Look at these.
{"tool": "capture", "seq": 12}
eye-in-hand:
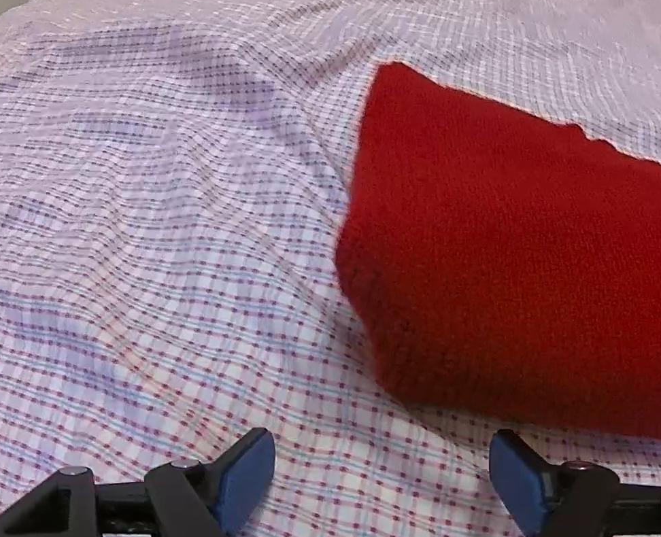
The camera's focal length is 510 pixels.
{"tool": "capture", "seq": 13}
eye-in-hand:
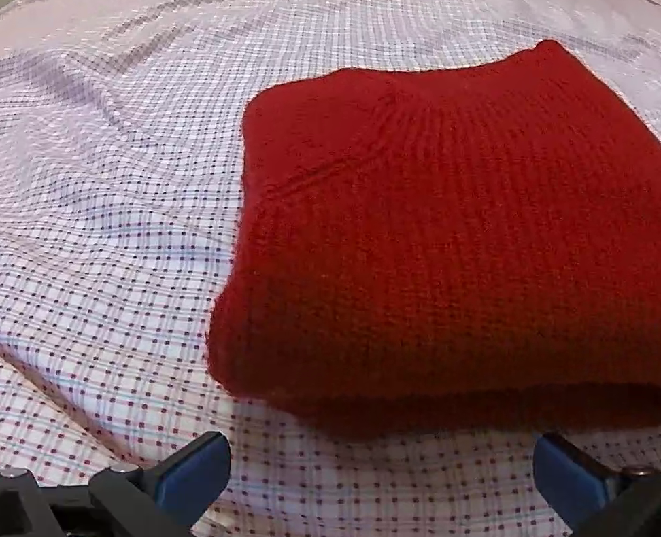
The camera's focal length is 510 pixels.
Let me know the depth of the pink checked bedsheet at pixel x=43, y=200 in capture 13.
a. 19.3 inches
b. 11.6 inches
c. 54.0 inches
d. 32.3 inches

b

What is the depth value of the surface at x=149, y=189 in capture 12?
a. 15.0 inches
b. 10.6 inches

b

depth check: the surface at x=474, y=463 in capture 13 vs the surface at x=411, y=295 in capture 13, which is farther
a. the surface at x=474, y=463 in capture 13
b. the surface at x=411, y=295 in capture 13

a

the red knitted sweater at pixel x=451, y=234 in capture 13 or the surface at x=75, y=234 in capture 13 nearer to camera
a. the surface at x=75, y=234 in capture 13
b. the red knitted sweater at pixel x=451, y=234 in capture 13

b

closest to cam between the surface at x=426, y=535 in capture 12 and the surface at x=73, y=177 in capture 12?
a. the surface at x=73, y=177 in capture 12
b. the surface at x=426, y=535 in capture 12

b

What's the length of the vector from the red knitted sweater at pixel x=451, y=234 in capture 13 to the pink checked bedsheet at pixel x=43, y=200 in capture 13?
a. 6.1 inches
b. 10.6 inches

b

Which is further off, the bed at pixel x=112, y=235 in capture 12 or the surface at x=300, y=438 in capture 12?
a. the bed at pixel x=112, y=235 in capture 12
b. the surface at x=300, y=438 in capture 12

a

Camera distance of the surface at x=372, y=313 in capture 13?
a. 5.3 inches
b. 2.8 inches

a

